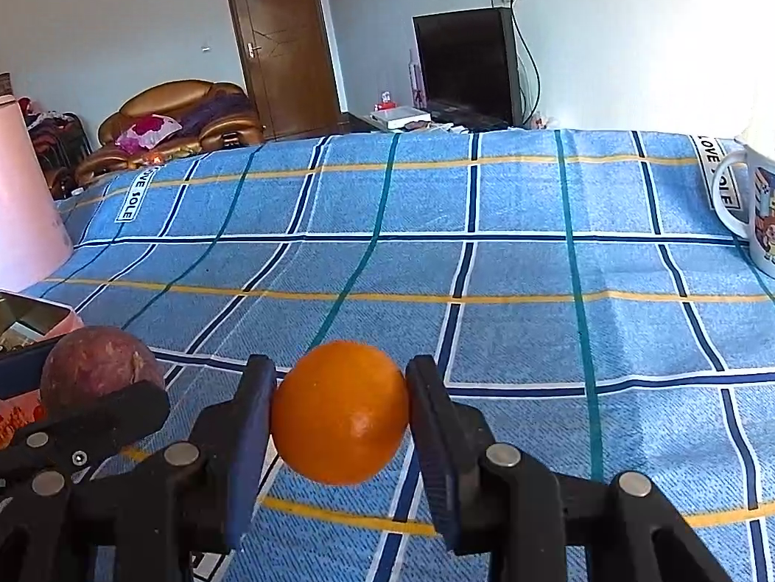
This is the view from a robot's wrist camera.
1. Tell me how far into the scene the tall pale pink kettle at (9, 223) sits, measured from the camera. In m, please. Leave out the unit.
0.407
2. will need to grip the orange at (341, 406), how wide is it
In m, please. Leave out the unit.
0.033
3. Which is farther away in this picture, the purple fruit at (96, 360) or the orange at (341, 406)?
purple fruit
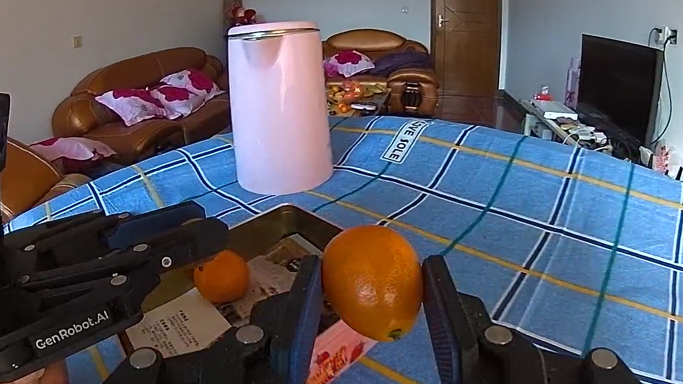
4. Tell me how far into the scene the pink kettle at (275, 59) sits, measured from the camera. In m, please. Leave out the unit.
0.396
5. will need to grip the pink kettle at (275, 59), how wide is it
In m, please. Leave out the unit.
0.123
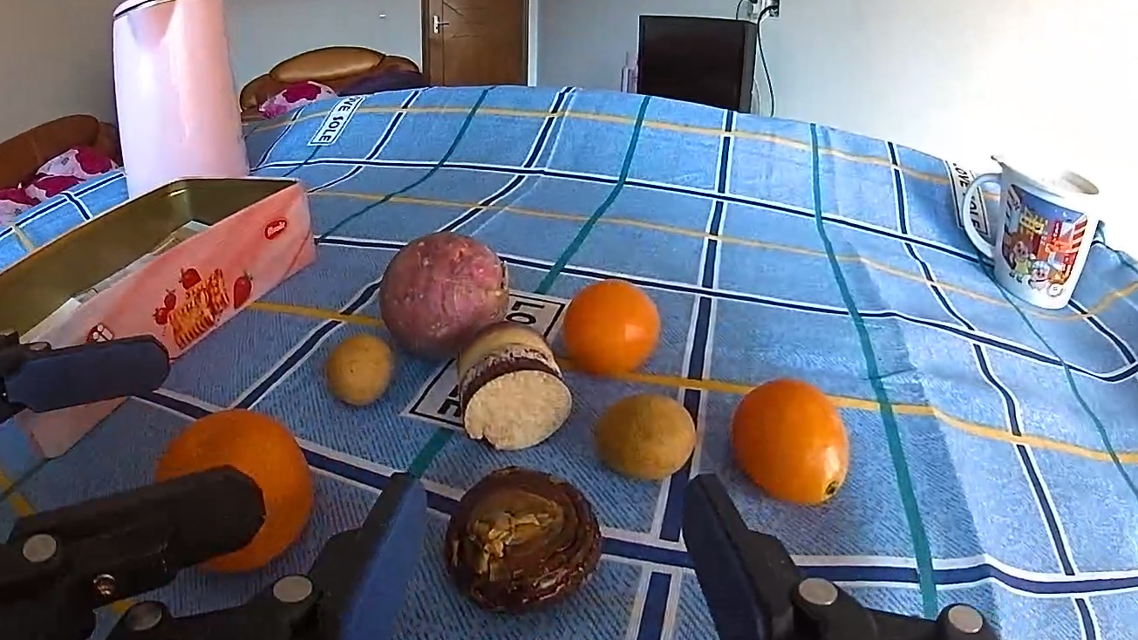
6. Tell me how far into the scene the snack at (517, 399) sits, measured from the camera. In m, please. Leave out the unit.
0.156
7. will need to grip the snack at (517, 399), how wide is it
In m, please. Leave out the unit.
0.030
